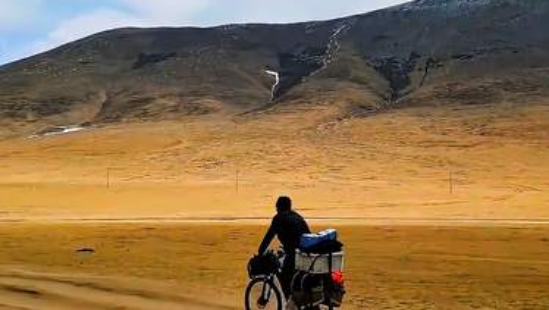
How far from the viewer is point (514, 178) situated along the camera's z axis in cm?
7507

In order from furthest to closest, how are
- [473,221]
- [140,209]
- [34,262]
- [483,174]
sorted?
[483,174] → [140,209] → [473,221] → [34,262]

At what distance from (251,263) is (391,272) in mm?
6723

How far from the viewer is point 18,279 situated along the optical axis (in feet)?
57.4

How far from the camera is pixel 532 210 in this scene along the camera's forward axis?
145 feet

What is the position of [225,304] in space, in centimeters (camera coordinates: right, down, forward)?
(-92, 280, 1449)

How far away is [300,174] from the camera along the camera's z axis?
258 ft

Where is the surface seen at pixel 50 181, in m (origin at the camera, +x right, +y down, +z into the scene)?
(-21.29, 2.52, 73.78)

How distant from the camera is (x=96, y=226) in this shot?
32546mm

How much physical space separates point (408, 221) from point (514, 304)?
856 inches

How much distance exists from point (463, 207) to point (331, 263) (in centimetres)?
3621

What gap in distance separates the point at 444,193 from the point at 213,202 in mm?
18333

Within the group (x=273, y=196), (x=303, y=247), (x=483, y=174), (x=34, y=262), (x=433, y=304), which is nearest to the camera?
(x=303, y=247)

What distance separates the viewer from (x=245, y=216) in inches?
1602

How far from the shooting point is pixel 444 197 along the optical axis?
55.0m

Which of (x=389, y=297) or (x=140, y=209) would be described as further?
(x=140, y=209)

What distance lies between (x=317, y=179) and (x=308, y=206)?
24385mm

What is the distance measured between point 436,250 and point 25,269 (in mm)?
11639

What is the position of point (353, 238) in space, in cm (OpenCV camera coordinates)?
(271, 290, 2684)

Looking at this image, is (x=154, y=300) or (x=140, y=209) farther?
(x=140, y=209)

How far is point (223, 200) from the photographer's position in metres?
53.5

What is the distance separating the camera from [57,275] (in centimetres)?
1824

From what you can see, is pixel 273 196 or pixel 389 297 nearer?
pixel 389 297
